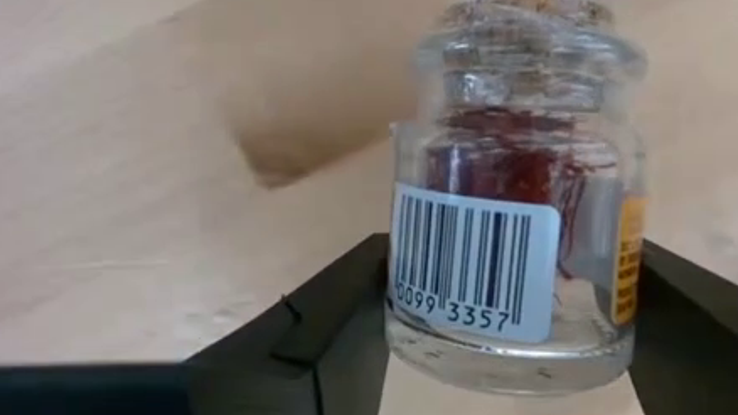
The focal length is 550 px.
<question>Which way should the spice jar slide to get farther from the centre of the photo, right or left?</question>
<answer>Right.</answer>
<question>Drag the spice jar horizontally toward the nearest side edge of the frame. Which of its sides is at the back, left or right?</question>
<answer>Left.</answer>
